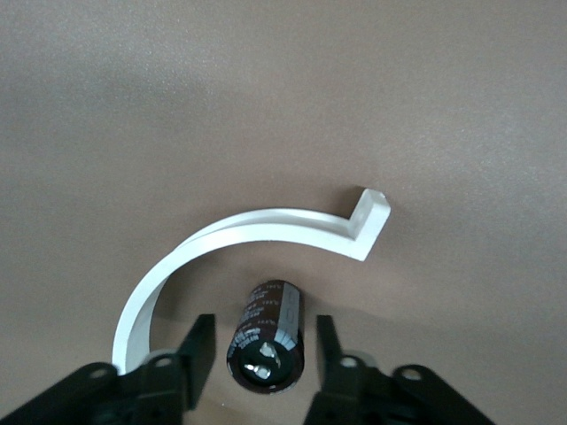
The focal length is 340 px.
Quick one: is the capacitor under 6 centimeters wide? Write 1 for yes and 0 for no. 1
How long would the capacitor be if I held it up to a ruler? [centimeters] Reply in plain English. Looks like 5 centimeters.
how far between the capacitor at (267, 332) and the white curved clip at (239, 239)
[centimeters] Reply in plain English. ~4 centimeters
